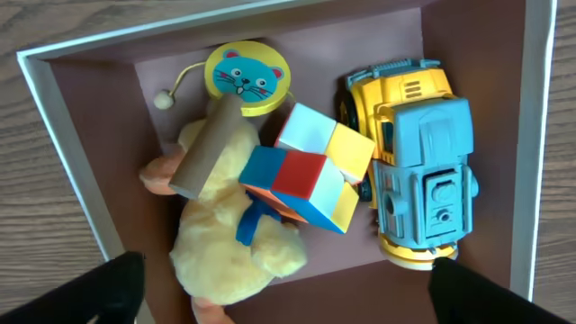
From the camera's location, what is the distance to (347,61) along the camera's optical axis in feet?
0.644

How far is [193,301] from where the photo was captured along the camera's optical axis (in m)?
0.170

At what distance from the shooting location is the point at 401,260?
19.1cm

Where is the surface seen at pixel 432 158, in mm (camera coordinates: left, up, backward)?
(-72, 2, -148)

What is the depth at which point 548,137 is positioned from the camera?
22.5 centimetres

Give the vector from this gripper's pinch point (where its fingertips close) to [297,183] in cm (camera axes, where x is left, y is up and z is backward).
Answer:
(-0.4, 2.3, -5.0)

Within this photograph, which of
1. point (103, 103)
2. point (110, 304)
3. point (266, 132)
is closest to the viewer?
point (110, 304)

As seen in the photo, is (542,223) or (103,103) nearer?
(103,103)

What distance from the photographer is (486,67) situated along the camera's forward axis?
0.466 feet

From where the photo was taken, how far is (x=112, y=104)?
0.147m

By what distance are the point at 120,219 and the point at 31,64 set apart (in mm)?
69

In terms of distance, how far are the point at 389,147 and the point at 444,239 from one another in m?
0.062

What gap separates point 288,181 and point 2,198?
0.675 feet

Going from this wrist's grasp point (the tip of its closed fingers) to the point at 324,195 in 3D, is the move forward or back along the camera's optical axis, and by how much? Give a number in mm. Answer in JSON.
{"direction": "forward", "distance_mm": 53}

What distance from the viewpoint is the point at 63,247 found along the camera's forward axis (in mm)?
215

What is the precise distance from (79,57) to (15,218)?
165 mm

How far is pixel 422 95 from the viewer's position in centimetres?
15.5

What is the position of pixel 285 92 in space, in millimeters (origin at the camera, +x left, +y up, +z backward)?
(3, 41, -172)

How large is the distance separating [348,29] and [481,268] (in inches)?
6.79

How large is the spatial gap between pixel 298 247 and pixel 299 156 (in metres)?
0.053

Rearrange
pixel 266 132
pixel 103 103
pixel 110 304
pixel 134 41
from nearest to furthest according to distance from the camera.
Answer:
1. pixel 110 304
2. pixel 134 41
3. pixel 103 103
4. pixel 266 132

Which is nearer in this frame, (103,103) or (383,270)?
(103,103)

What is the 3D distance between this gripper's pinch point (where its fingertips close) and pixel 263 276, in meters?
0.077

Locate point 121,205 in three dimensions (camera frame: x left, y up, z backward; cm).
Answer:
(7.9, -2.0, -13.6)

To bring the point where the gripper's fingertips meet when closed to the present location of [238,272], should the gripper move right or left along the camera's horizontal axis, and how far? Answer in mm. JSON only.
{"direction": "left", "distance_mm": 27}

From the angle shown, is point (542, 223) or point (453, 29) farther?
point (542, 223)

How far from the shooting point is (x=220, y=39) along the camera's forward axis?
15.7 centimetres
